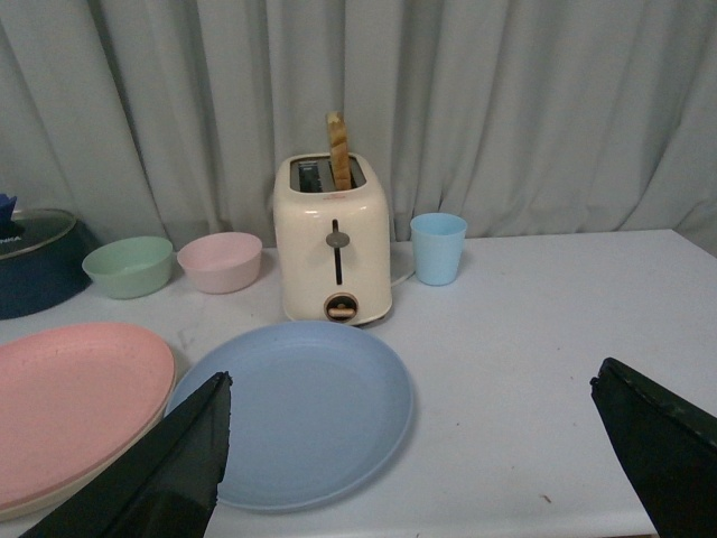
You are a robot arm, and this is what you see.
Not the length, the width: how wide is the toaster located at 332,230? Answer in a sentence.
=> From the image, the width of the toaster located at 332,230 is estimated at 12.7 cm.
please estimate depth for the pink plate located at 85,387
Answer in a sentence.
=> The pink plate located at 85,387 is at a depth of 46.5 cm.
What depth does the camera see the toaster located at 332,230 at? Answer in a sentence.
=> The distance from the camera to the toaster located at 332,230 is 47.6 cm.
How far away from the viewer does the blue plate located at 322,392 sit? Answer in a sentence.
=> Measured from the camera, the blue plate located at 322,392 is 45.2 cm away.
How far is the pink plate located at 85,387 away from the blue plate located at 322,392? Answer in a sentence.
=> The direct distance between the pink plate located at 85,387 and the blue plate located at 322,392 works out to 25.0 cm.
